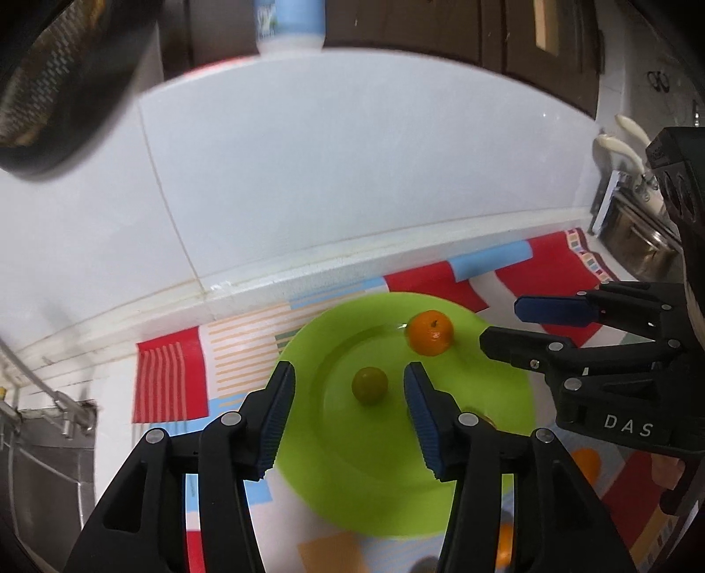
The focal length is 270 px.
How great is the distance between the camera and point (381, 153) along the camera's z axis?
21.7 cm

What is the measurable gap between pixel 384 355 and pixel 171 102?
0.276m

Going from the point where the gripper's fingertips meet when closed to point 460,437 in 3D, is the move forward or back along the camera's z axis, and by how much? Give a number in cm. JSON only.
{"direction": "back", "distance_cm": 5.9}

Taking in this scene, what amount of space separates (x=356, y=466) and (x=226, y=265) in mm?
211

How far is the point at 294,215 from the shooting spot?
234 mm

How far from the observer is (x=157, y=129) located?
0.442ft

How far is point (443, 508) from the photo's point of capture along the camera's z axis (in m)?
0.133

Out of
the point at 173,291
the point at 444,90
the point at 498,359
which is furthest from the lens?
the point at 173,291

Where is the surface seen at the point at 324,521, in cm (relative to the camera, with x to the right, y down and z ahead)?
(-1.7, 15.6, 14.3)

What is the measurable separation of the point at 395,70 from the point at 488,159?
0.154m

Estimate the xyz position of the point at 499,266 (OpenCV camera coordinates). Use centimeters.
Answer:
(19.9, -4.3, 31.9)

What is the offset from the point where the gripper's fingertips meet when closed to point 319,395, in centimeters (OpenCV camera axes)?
(-2.4, 4.3, 7.8)

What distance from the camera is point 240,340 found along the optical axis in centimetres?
25.0

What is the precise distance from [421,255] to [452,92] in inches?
7.26

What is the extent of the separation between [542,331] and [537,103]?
283mm

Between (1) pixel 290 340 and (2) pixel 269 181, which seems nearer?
(2) pixel 269 181

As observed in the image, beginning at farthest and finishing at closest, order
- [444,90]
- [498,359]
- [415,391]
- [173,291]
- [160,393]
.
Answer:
[173,291]
[160,393]
[444,90]
[498,359]
[415,391]

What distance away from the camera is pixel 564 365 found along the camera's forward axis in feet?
0.267

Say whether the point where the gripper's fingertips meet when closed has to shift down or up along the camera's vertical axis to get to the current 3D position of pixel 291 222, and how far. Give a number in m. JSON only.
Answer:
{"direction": "up", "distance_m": 0.105}

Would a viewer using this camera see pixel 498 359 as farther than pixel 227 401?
No

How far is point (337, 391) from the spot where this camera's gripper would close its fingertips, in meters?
0.092

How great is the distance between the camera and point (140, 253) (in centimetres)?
19.5

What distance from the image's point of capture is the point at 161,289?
0.230m

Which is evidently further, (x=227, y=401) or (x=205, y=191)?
(x=227, y=401)

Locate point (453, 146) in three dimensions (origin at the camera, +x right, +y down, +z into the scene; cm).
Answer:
(10.6, -15.5, 23.0)

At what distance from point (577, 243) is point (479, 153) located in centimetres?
30.8

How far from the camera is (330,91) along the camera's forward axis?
16.5 centimetres
